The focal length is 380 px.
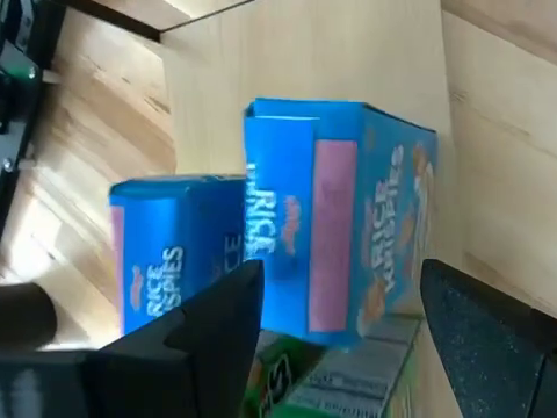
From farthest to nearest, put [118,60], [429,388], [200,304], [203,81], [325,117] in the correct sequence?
[118,60] > [203,81] > [429,388] > [325,117] > [200,304]

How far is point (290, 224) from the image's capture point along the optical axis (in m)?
0.11

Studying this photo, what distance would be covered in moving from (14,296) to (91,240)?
11.4 cm

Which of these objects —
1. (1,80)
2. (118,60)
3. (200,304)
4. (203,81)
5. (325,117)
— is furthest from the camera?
(1,80)

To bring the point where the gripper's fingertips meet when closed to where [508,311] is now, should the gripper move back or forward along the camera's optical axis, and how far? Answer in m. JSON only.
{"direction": "back", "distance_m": 0.040}

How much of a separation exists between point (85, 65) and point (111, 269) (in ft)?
0.68

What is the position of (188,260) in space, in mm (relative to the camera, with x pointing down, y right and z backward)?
(18, -31, -134)

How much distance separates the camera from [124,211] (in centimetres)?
14.2

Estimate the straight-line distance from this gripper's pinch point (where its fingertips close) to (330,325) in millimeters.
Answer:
15

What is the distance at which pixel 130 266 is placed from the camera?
0.14 metres

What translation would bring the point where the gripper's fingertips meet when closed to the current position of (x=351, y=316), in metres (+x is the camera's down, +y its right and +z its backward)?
(0.012, 0.001, -0.002)

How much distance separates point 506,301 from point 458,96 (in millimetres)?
192

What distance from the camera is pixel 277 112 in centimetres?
11.1

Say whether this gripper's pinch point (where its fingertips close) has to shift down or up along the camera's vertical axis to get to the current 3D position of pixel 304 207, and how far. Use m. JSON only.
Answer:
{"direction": "up", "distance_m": 0.020}

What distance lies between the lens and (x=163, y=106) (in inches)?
13.70

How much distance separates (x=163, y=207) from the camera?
5.26 inches

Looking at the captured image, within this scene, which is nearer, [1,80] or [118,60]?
[118,60]

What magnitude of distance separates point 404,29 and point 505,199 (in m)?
0.12

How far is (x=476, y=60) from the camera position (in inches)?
8.73

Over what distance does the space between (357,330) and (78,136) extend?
1.283 feet

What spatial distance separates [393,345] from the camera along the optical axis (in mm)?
184

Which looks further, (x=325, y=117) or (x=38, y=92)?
(x=38, y=92)

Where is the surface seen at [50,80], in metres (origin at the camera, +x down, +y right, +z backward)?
(-0.130, -0.229, -0.401)

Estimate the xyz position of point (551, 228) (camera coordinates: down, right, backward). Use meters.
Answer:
(0.012, 0.166, -0.212)

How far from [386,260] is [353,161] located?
47 millimetres

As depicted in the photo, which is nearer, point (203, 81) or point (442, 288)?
point (442, 288)

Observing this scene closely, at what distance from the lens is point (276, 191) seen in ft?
0.37
